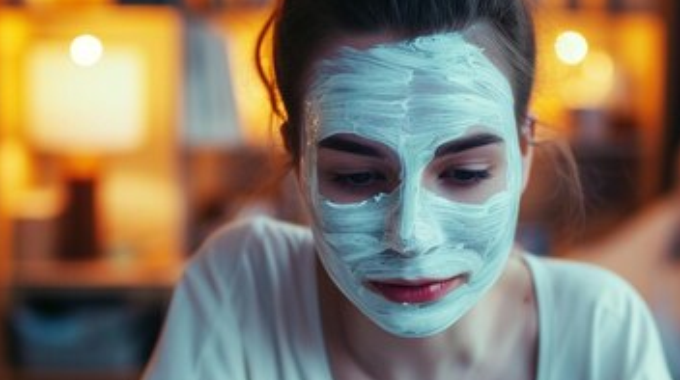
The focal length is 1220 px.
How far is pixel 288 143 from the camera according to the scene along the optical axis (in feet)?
4.20

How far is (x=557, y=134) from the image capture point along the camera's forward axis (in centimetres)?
137

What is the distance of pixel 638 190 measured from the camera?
395cm

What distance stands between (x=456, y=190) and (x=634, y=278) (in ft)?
6.63

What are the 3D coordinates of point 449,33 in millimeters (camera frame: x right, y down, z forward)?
(103, -148, 1160)

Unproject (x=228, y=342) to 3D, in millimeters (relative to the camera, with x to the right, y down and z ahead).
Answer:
(-111, 153, 1224)

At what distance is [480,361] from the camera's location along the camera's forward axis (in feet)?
4.11

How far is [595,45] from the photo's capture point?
4039mm

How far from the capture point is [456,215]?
1.12m

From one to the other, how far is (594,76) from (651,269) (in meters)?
1.14

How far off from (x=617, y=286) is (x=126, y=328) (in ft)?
7.83

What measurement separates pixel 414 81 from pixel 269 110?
287mm

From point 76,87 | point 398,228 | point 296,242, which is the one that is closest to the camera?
point 398,228

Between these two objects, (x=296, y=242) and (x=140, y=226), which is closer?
(x=296, y=242)

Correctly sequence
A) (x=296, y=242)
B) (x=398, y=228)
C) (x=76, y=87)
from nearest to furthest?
(x=398, y=228)
(x=296, y=242)
(x=76, y=87)

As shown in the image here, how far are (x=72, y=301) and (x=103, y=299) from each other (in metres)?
0.10

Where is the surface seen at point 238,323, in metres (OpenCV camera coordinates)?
(-0.10, 0.13, 1.24)

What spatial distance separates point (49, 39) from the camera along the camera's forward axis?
3686 mm

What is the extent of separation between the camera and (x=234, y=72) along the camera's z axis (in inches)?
143

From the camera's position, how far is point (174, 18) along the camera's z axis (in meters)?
3.50

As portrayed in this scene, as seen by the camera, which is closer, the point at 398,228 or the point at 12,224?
the point at 398,228

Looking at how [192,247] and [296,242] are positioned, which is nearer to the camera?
[296,242]

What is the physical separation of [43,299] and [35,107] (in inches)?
21.9
